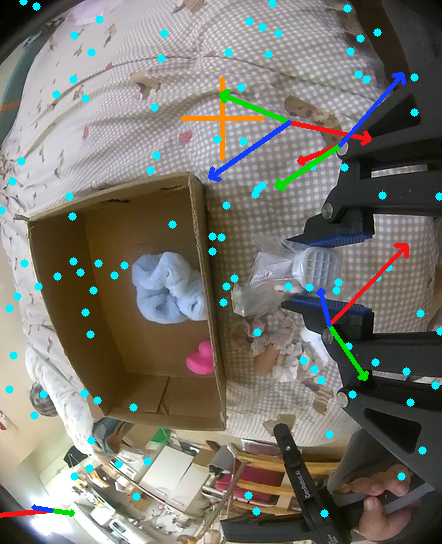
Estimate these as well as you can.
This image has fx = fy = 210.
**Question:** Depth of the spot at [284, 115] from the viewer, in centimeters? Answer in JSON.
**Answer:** {"estimate_cm": 14.4}

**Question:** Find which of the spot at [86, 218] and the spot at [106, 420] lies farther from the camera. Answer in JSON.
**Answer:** {"estimate": "spot at [106, 420]"}

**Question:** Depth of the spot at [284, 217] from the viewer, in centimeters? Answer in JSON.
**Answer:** {"estimate_cm": 18.4}

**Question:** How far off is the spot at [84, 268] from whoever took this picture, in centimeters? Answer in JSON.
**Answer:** {"estimate_cm": 22.9}

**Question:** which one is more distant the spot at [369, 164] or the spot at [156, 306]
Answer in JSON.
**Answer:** {"estimate": "spot at [156, 306]"}

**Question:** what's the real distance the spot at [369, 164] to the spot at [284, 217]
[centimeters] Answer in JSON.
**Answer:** {"estimate_cm": 12.5}

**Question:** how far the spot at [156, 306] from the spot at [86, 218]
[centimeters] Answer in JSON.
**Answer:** {"estimate_cm": 16.5}

